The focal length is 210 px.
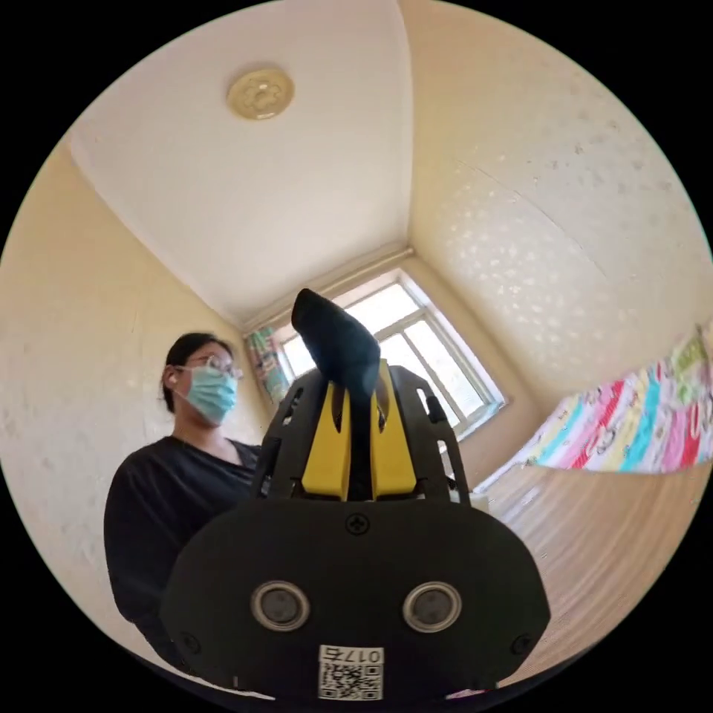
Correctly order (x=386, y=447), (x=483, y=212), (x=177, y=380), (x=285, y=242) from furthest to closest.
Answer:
(x=285, y=242)
(x=483, y=212)
(x=177, y=380)
(x=386, y=447)

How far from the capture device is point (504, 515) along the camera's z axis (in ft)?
2.359

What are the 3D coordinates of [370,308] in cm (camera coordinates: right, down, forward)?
(16.2, -63.6, 239.3)

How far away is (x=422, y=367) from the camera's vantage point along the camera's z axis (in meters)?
2.054

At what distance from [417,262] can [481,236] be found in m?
1.022

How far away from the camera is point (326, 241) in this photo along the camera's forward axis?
1.909 m

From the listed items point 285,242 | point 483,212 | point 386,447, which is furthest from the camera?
point 285,242

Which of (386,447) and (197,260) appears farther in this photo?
(197,260)

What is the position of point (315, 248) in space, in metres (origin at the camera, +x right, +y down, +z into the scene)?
(-0.429, -1.167, 1.916)

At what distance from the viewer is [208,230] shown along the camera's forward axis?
3.977 feet

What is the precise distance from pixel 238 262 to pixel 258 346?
2.879 feet

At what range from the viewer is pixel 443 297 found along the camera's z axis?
200.8 cm

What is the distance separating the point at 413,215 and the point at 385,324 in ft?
4.052

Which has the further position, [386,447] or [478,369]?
[478,369]

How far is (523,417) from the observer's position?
1510 millimetres

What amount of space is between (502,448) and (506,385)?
57.9 centimetres

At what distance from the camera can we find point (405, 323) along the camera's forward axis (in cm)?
222.0

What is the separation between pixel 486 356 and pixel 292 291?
2166mm

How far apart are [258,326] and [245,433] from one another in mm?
1258

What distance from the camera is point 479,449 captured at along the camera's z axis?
60.47 inches

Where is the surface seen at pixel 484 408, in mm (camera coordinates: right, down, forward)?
(1253, 445, 1792)

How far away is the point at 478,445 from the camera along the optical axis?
1548mm

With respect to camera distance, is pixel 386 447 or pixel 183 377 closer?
pixel 386 447
